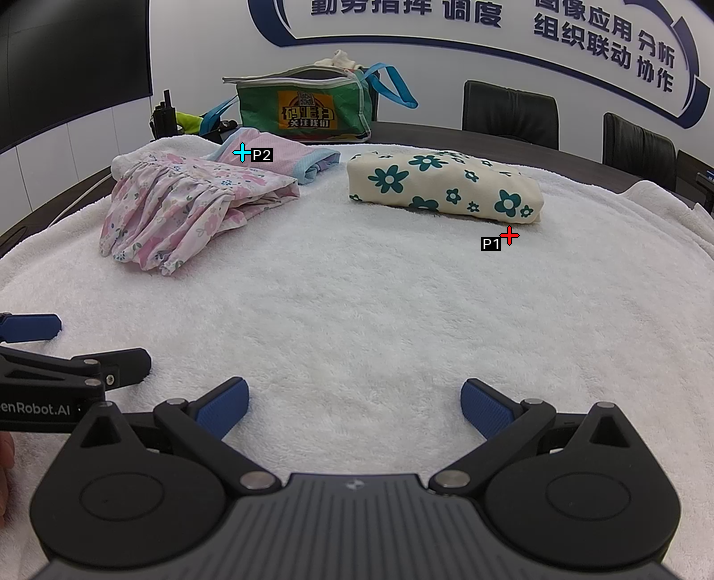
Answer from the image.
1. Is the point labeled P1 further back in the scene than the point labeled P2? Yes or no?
No.
